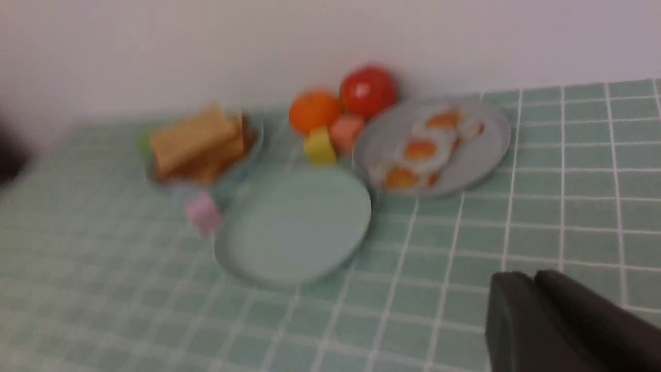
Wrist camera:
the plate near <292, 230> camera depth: 54.2 centimeters
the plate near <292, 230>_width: 18.6 centimeters
